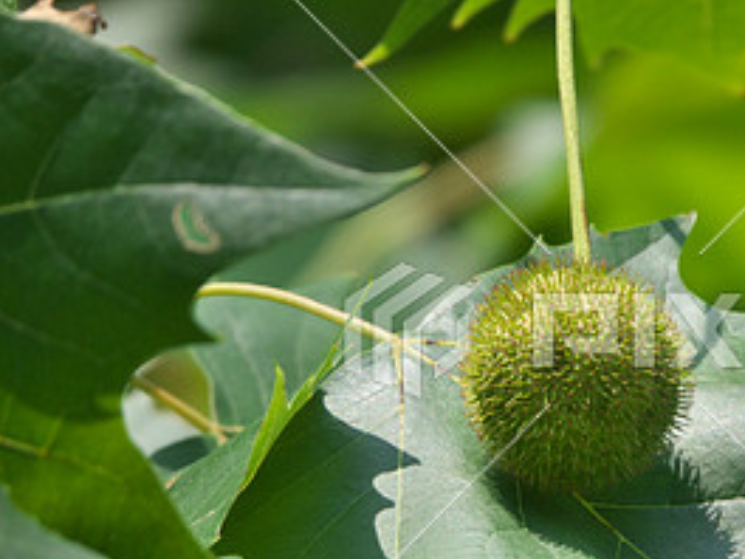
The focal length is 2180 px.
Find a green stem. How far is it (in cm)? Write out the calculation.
Location: (317, 311)
Endpoints: (201, 286), (452, 343)
Apparent size = sqrt((452 - 201)^2 + (343 - 286)^2) = 257 px
True size: about 3.3 cm
Depth = focal length * true size / apparent size = 2180 * 3.3 / 257 = 28.0 cm
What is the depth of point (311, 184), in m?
0.207
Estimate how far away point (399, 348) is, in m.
0.270
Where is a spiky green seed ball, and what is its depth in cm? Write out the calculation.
Location: (574, 376)
Endpoints: (520, 272), (625, 478)
Apparent size = sqrt((625 - 520)^2 + (478 - 272)^2) = 231 px
True size: about 2.8 cm
Depth = focal length * true size / apparent size = 2180 * 2.8 / 231 = 26.4 cm
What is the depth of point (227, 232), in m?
0.209
